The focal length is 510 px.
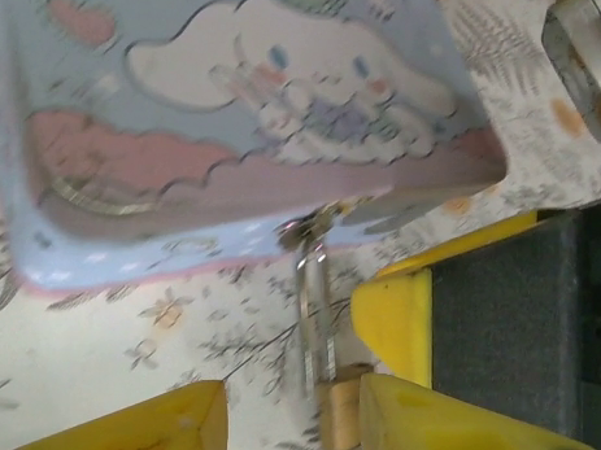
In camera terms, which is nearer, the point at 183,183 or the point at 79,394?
the point at 183,183

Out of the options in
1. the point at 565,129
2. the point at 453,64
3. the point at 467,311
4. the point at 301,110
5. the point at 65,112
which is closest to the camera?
the point at 65,112

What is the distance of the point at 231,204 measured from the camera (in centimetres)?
12.1

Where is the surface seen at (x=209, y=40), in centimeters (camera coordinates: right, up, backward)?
(-2.5, 5.1, -13.7)

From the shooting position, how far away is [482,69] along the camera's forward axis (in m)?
0.395

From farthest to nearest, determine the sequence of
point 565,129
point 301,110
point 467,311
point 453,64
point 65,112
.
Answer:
point 565,129 > point 453,64 > point 301,110 > point 467,311 > point 65,112

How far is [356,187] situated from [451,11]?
324 millimetres

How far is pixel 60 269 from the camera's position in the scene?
0.456ft

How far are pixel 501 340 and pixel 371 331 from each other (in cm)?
3.8

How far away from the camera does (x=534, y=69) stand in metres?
0.453

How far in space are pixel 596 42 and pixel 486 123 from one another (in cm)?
7.0

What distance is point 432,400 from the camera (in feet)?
0.264

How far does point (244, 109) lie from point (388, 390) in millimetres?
83

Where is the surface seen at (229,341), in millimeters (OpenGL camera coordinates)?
(-27, -43, -187)

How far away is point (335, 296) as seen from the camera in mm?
224

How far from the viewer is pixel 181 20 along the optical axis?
13.4 cm

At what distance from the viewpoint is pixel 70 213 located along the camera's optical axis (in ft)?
0.327

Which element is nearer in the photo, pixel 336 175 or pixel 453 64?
pixel 336 175

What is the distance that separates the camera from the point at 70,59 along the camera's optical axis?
0.111 metres

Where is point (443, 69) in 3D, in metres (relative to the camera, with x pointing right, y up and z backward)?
(0.057, 0.062, -0.202)

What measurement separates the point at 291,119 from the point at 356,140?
24 mm

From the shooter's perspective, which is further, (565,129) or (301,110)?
(565,129)

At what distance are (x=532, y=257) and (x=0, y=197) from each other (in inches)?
6.23
